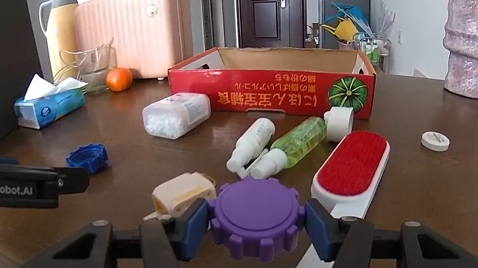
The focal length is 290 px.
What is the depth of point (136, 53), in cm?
64.4
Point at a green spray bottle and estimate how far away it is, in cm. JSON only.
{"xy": [297, 142], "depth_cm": 30.4}
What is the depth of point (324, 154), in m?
0.330
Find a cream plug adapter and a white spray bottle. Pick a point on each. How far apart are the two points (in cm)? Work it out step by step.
Cream plug adapter: pixel (184, 195), depth: about 20.8 cm
White spray bottle: pixel (252, 144), depth: about 31.4 cm
Offset across the image: about 6.0 cm
Depth offset = 31.4 - 20.8 = 10.6 cm
Total distance = sqrt(offset across the image^2 + depth offset^2) = sqrt(6.0^2 + 10.6^2) = 12.2 cm
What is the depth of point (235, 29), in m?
4.647
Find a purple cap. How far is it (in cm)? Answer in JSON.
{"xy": [255, 220], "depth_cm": 12.8}
